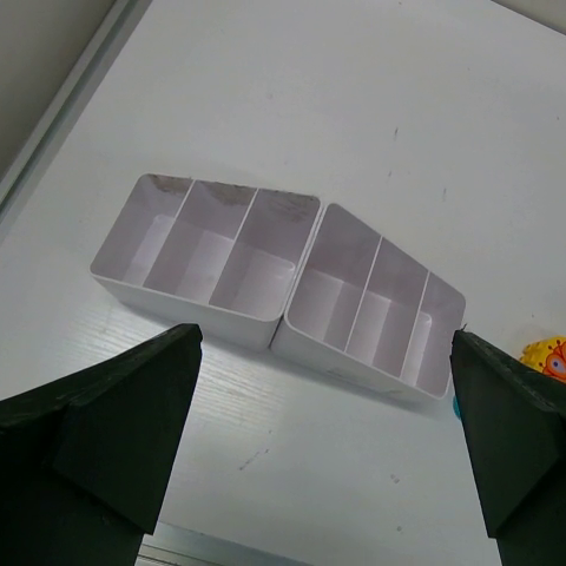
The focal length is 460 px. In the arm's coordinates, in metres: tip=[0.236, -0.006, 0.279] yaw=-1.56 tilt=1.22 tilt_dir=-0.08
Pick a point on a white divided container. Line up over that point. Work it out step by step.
White divided container: pixel (202, 252)
Spot straight below the gripper: (259, 404)
Offset right in the image: about -0.061 m
Offset up in the image: about 0.131 m
Image right, in the arm's axes = (cos(yaw), sin(yaw)) = (cos(-1.56), sin(-1.56)) = (0.011, -1.000)
Image up, in the arm's axes = (-sin(yaw), cos(yaw)) = (1.000, 0.011)
Move = offset right * image right + offset up * image up = -0.061 * (0.011, -1.000) + 0.131 * (1.000, 0.011) = (0.130, 0.062) m
Goal = tip + move = (0.236, -0.006) + (0.130, 0.062) = (0.366, 0.056) m
Distance to move = sqrt(0.130^2 + 0.062^2) = 0.144 m
Lined up to begin with (within 0.02 m)? 0.144 >= 0.02, so no
